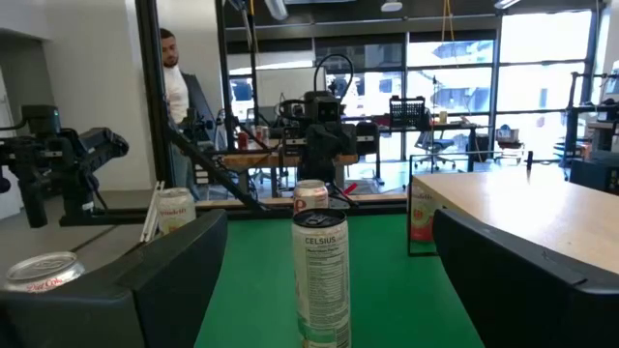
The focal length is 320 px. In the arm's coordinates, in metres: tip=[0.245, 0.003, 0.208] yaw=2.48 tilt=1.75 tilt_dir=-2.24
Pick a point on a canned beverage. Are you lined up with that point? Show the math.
Canned beverage: pixel (319, 223)
Spot straight below the gripper: below the picture
Error right in the picture ≈ -0.002 m
Error up in the picture ≈ 0.162 m
Picture right, in the arm's axes = (cos(yaw), sin(yaw)) = (cos(2.48), sin(2.48)) = (-0.789, 0.614)
Picture up, in the arm's axes = (-sin(yaw), cos(yaw)) = (-0.614, -0.789)
Move = error right · picture right + error up · picture up = -0.002 · (-0.789, 0.614) + 0.162 · (-0.614, -0.789) = (-0.098, -0.129) m
Target = tip + move = (0.245, 0.003) + (-0.098, -0.129) = (0.147, -0.126) m
Length of the move = √((-0.098)² + (-0.129)²) = 0.162 m
Lined up (within 0.02 m)? 0.162 ≥ 0.02, so no
